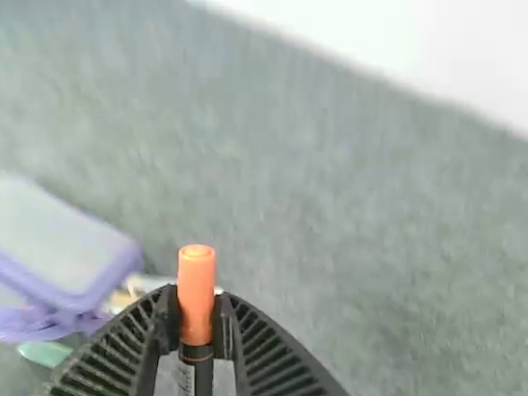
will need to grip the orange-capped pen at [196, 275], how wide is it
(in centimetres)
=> approx. 1.1 cm
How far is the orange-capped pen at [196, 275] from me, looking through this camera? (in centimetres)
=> approx. 12.4 cm
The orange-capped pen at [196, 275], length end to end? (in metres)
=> approx. 0.030 m
